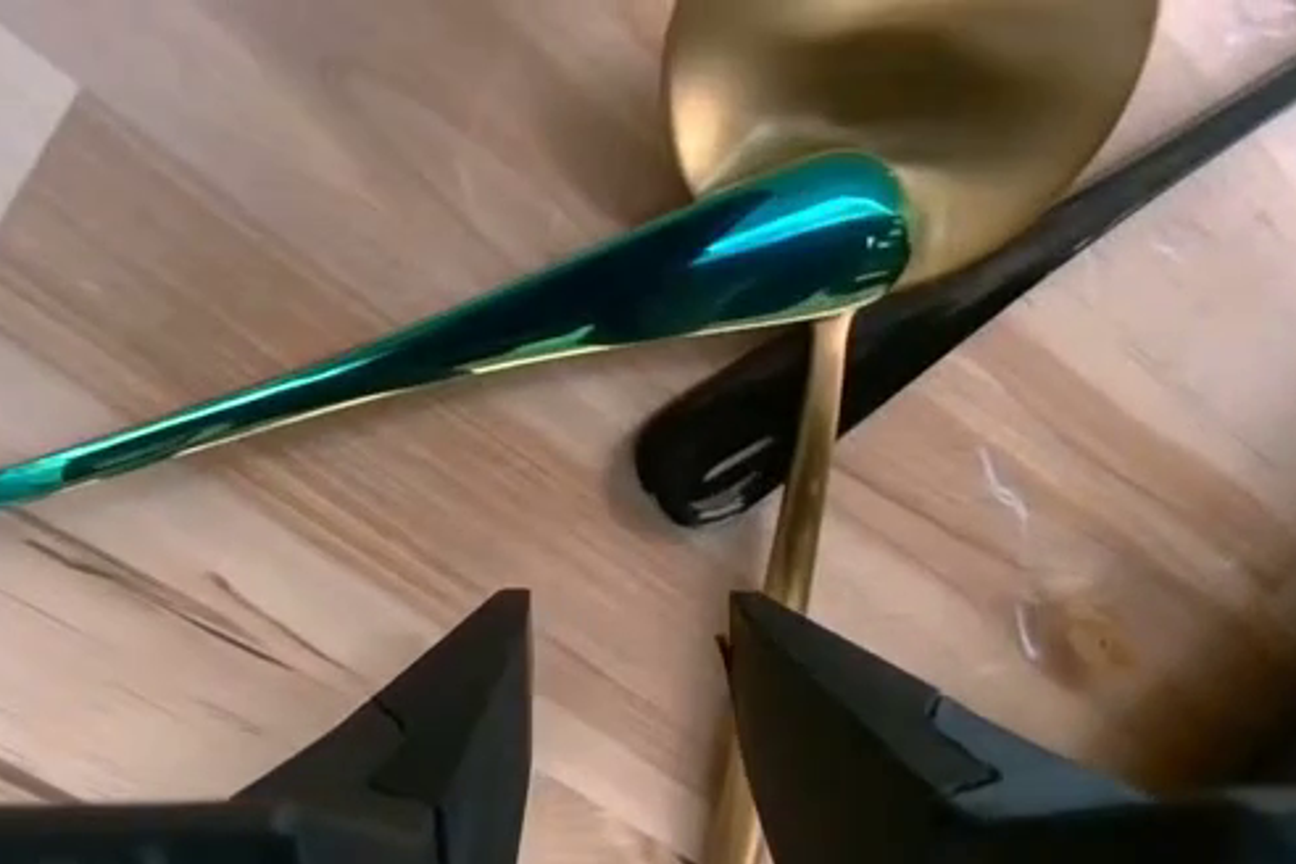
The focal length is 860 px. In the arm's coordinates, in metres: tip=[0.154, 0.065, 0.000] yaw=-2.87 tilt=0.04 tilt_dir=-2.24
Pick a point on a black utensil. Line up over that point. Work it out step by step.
Black utensil: at (941, 314)
Going straight down, the gripper lands at: (631, 568)
Offset right in the picture ≈ 0.039 m
Offset up in the picture ≈ 0.037 m
Picture right, in the arm's axes = (cos(yaw), sin(yaw)) = (cos(-2.87), sin(-2.87)) = (-0.963, -0.268)
Picture up, in the arm's axes = (-sin(yaw), cos(yaw)) = (0.268, -0.963)
Move = offset right × picture right + offset up × picture up = 0.039 × (-0.963, -0.268) + 0.037 × (0.268, -0.963) = (-0.028, -0.046) m
Target = tip + move = (0.154, 0.065) + (-0.028, -0.046) = (0.126, 0.019) m
Distance to move = √((-0.028)² + (-0.046)²) = 0.054 m
Already lined up (within 0.02 m)? 0.054 ≥ 0.02, so no
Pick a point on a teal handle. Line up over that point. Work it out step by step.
Teal handle: at (414, 378)
Going straight down, the gripper lands at: (631, 568)
Offset right in the picture ≈ -0.028 m
Offset up in the picture ≈ 0.030 m
Picture right, in the arm's axes = (cos(yaw), sin(yaw)) = (cos(-2.87), sin(-2.87)) = (-0.963, -0.268)
Picture up, in the arm's axes = (-sin(yaw), cos(yaw)) = (0.268, -0.963)
Move = offset right × picture right + offset up × picture up = -0.028 × (-0.963, -0.268) + 0.030 × (0.268, -0.963) = (0.035, -0.021) m
Target = tip + move = (0.154, 0.065) + (0.035, -0.021) = (0.189, 0.044) m
Distance to move = √(0.035² + (-0.021)²) = 0.041 m
Already lined up (within 0.02 m)? 0.041 ≥ 0.02, so no
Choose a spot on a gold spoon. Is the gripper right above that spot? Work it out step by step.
Gold spoon: at (902, 106)
Going straight down, the gripper lands at: (631, 568)
Offset right in the picture ≈ 0.027 m
Offset up in the picture ≈ 0.061 m
Picture right, in the arm's axes = (cos(yaw), sin(yaw)) = (cos(-2.87), sin(-2.87)) = (-0.963, -0.268)
Picture up, in the arm's axes = (-sin(yaw), cos(yaw)) = (0.268, -0.963)
Move = offset right × picture right + offset up × picture up = 0.027 × (-0.963, -0.268) + 0.061 × (0.268, -0.963) = (-0.010, -0.066) m
Target = tip + move = (0.154, 0.065) + (-0.010, -0.066) = (0.144, -0.001) m
Distance to move = √((-0.010)² + (-0.066)²) = 0.067 m
Lined up (within 0.02 m)? 0.067 ≥ 0.02, so no
